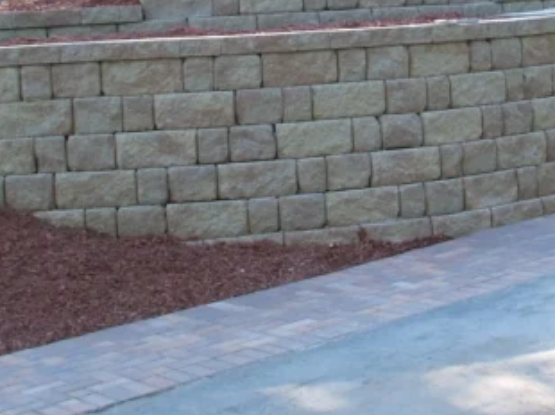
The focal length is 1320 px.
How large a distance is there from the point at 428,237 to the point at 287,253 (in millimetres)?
968

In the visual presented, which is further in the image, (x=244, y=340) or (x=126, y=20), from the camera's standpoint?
(x=126, y=20)

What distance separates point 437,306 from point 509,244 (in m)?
1.46

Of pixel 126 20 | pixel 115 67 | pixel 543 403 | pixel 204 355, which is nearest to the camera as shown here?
pixel 543 403

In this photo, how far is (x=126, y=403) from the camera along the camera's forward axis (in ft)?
18.9

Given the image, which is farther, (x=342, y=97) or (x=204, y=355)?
(x=342, y=97)

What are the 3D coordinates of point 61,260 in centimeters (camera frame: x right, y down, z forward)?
(-121, 29, 765)

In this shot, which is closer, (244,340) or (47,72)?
(244,340)

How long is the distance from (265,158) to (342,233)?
0.68 meters

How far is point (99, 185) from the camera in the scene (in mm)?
8097

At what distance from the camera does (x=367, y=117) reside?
27.3 feet

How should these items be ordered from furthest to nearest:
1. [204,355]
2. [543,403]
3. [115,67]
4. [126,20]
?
1. [126,20]
2. [115,67]
3. [204,355]
4. [543,403]

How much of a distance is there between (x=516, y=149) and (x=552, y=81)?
58cm

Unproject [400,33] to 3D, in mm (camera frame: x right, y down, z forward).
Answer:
(777, -1107, 8321)

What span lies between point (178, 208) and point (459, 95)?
198 centimetres

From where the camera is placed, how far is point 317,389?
5704 millimetres

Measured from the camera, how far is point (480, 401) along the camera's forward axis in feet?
17.6

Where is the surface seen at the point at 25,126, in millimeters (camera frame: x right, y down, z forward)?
(-1508, -495, 8080)

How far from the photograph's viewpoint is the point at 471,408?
208 inches

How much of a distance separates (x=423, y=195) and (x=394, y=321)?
1912 mm

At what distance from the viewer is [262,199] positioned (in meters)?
8.19

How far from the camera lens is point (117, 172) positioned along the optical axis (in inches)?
318

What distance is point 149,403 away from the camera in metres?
5.74
